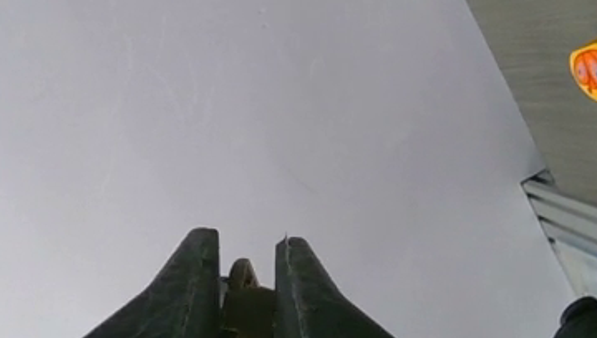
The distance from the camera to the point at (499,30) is 0.661 metres.
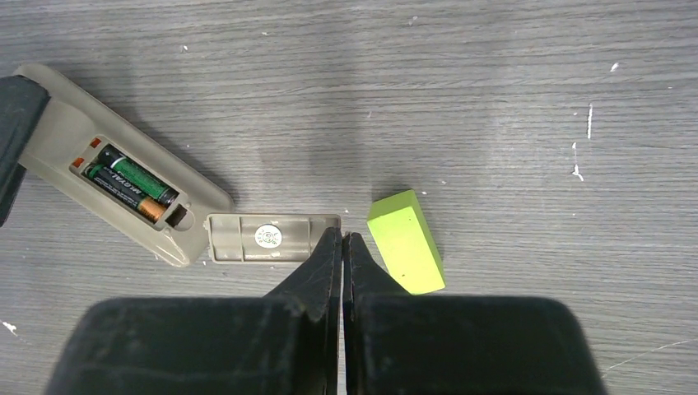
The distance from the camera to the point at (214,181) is 0.212 metres.
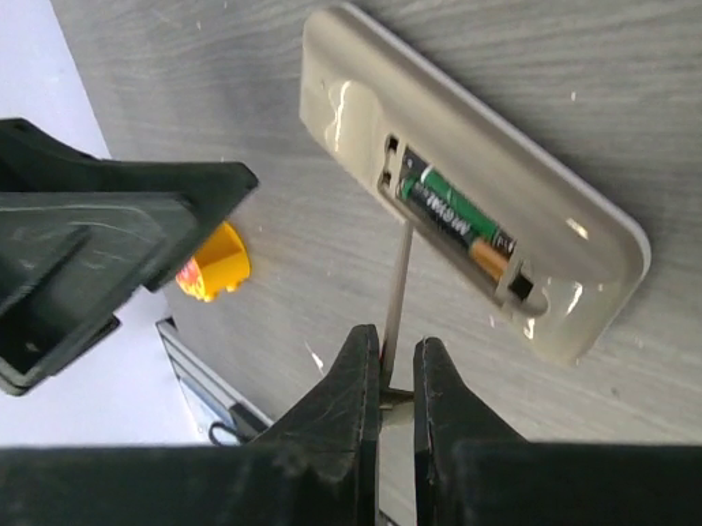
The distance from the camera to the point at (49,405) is 0.676 metres.
